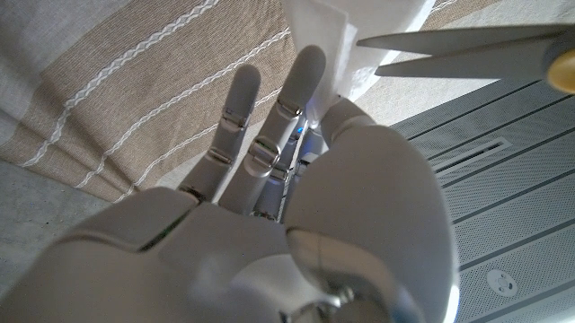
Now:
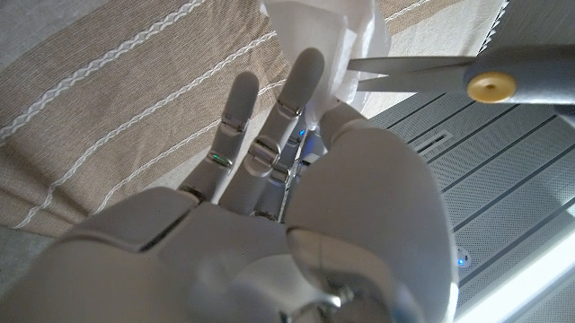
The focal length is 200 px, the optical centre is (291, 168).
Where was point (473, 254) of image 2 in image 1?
[521, 284]
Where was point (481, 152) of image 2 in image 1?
[549, 167]
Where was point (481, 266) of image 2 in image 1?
[529, 298]
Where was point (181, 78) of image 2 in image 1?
[216, 62]
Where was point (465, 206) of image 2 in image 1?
[517, 228]
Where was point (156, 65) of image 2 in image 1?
[195, 48]
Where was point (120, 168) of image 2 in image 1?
[159, 145]
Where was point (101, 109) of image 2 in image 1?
[146, 89]
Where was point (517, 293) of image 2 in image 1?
out of view
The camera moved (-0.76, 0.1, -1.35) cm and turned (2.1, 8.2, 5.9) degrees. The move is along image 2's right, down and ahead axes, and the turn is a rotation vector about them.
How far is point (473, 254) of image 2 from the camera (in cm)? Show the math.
Same point in image 1: (521, 284)
Lens distortion: small, but non-square pixels can throw off triangulation
Depth ≈ 107.0 cm
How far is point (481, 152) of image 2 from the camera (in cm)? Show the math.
Same point in image 1: (549, 167)
Lens distortion: small
With the camera's turn undone = (549, 167) rotated by (-2.1, -8.2, -5.9) degrees = (483, 153)
Parallax in x = 483 − 481 = 2 px, too small to triangulate
Depth ≈ 134.8 cm
